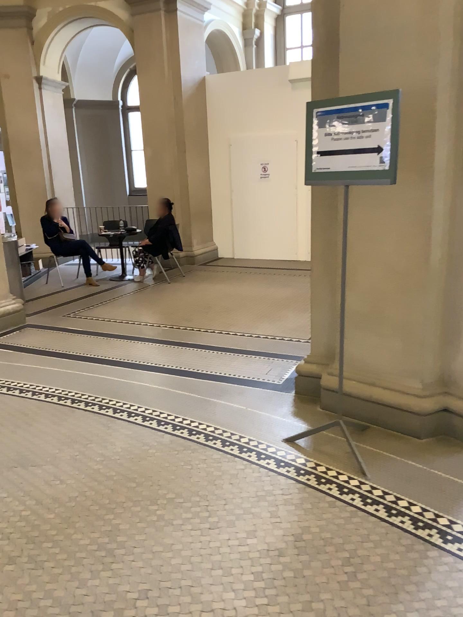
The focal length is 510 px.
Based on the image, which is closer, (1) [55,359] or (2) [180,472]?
(2) [180,472]

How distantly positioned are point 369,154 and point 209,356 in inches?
95.3

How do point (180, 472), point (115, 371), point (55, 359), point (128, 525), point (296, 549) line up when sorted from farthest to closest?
point (55, 359)
point (115, 371)
point (180, 472)
point (128, 525)
point (296, 549)

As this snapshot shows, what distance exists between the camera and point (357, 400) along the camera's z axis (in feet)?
10.3

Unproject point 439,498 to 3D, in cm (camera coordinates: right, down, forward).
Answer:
(95, 88, 237)

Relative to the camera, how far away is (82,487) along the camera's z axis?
8.42ft

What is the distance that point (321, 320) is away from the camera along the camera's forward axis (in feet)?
11.2

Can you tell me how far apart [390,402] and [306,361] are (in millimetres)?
731

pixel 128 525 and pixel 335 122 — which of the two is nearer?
pixel 128 525

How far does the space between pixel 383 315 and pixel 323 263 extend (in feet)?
1.70

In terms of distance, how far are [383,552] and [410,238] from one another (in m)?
1.57

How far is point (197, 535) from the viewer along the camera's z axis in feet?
7.17

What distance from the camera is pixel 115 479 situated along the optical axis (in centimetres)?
262

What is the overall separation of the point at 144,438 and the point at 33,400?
1.10 m

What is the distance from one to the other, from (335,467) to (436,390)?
765 millimetres

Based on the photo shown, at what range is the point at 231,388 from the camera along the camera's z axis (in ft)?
12.1

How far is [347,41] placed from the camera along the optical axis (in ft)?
9.21

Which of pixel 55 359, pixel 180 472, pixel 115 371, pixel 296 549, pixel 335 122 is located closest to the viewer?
pixel 296 549

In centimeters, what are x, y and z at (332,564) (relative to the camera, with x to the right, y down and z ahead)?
(39, 100, 200)

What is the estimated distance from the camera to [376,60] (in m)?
2.68

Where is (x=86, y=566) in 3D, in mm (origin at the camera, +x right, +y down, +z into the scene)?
(-578, 1031, 2041)

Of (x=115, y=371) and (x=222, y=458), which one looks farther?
(x=115, y=371)

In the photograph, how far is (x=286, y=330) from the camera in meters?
4.79
